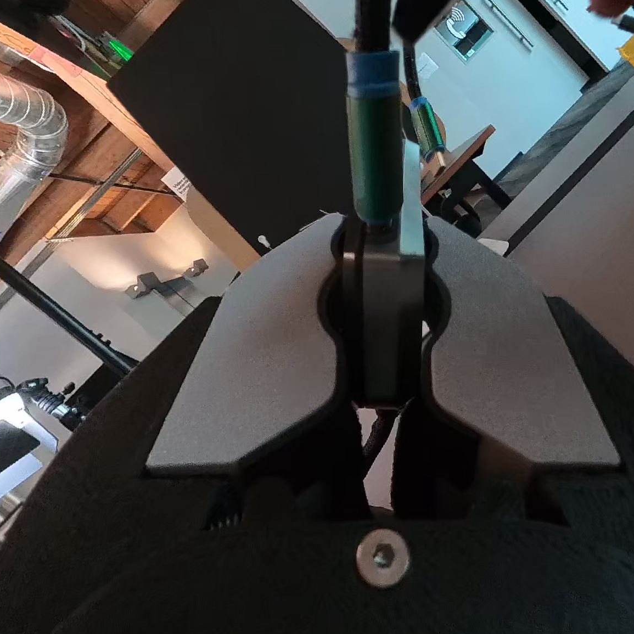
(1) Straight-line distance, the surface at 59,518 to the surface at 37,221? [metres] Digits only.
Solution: 5.71
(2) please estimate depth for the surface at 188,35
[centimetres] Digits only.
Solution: 64
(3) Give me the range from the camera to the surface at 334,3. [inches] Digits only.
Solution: 165
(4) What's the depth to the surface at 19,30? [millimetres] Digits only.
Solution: 1882
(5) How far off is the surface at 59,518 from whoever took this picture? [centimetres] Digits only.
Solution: 7
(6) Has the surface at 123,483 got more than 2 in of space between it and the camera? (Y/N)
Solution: Y.
